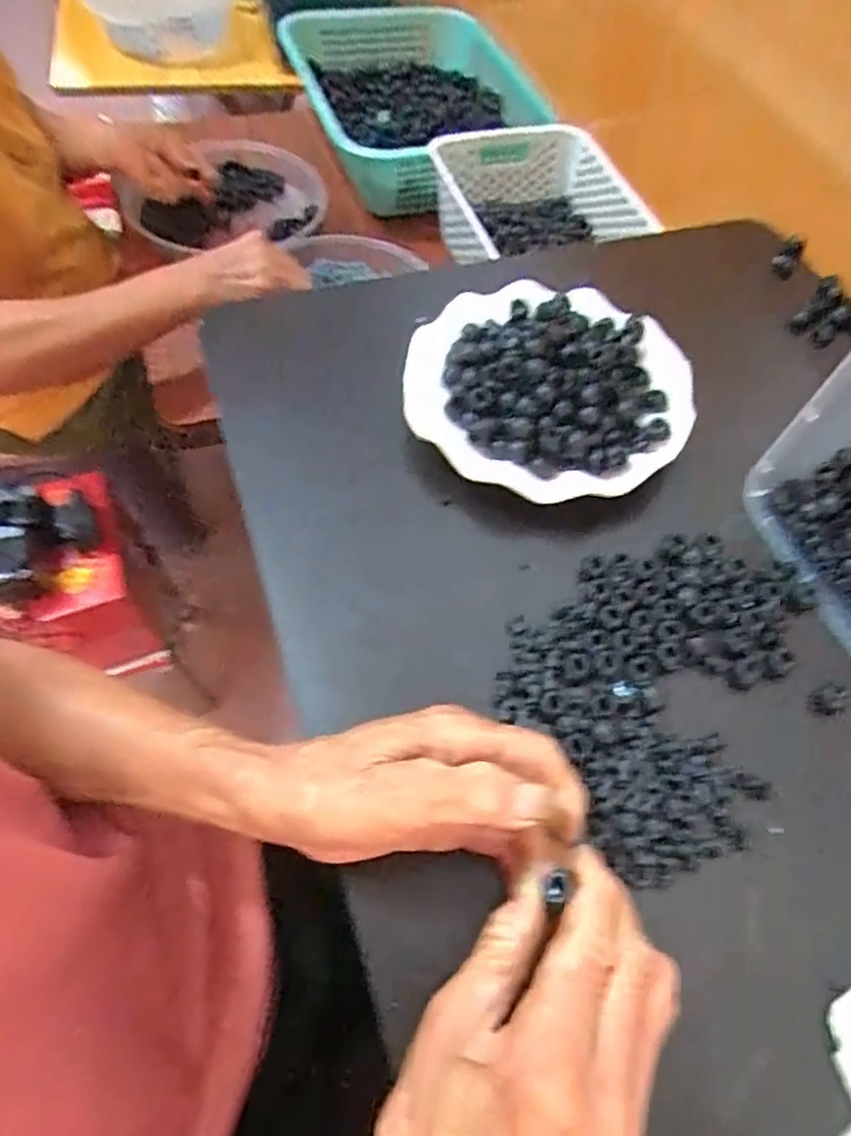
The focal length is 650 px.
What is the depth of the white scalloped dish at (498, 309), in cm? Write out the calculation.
Endpoints: (401, 390), (692, 390)
Real size ≈ 18.7 cm
Size in pixels = 692 − 401 = 291 px
Depth = focal length × real size ÷ size in pixels = 650 × 18.7 ÷ 291 = 41.8 cm
